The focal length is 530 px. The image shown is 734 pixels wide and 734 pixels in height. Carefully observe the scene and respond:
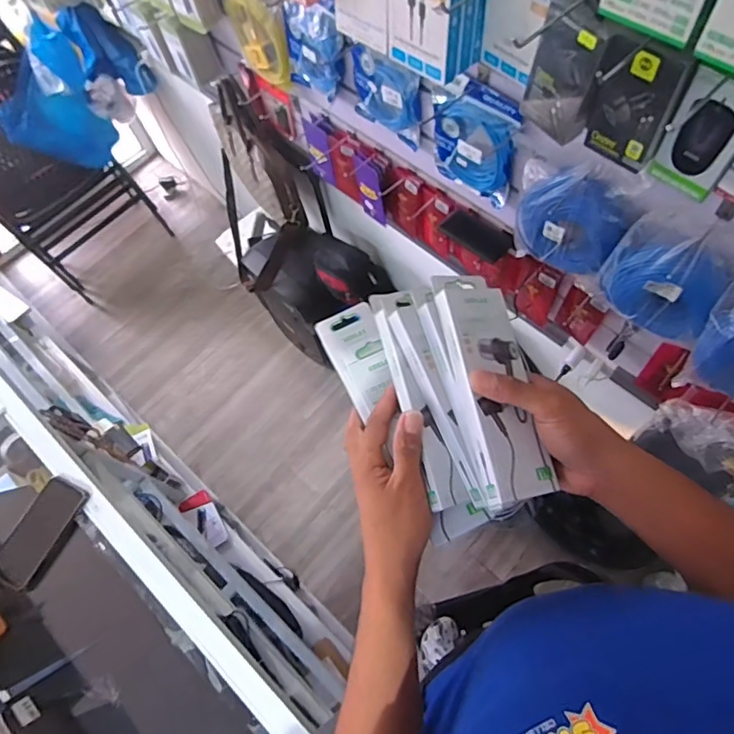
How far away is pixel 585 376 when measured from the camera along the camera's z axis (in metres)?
1.19

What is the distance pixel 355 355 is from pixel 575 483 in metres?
0.23

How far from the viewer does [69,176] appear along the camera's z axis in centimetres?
224.6

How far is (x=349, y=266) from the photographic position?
60.64 inches

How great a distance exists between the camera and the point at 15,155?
82.34 inches

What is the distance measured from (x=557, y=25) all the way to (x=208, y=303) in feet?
6.56

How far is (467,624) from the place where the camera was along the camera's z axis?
1.35 metres

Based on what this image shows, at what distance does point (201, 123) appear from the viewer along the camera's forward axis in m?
1.92

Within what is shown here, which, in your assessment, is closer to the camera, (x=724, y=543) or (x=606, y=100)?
(x=724, y=543)

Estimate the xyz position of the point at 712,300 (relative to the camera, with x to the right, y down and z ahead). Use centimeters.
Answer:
(49.2, -9.4, 72.0)

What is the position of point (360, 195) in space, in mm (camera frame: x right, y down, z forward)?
(-11, -414, 1293)

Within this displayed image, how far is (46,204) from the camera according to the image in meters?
2.21

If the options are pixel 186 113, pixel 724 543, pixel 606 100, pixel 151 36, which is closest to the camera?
pixel 724 543

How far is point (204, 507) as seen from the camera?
1646 millimetres

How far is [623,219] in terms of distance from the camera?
73.7 centimetres

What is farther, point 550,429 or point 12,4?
point 12,4

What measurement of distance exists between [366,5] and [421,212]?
49.2 cm

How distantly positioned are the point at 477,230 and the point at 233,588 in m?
1.01

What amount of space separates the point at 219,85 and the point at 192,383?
49.59 inches

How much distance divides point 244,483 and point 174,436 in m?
0.41

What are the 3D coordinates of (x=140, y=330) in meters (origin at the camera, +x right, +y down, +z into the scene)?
(-0.985, -0.159, 2.421)

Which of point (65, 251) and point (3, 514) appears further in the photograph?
point (65, 251)

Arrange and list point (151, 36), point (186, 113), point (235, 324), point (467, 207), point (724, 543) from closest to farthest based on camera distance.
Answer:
1. point (724, 543)
2. point (467, 207)
3. point (151, 36)
4. point (186, 113)
5. point (235, 324)
